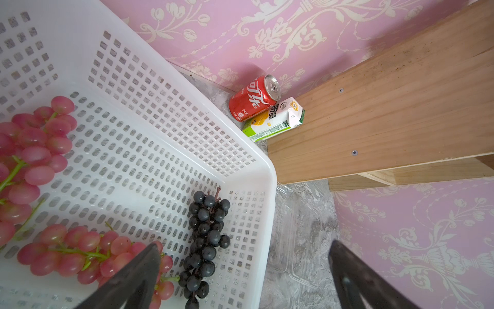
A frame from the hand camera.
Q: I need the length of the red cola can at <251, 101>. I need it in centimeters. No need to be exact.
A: 12 centimeters, roughly.
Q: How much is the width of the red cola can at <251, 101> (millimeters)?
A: 61 millimeters or so.
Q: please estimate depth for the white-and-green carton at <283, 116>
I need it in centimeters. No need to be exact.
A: Depth: 36 centimeters.
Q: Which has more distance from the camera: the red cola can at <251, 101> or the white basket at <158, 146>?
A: The red cola can is deeper.
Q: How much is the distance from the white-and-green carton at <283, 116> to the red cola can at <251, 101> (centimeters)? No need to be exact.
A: About 7 centimeters apart.
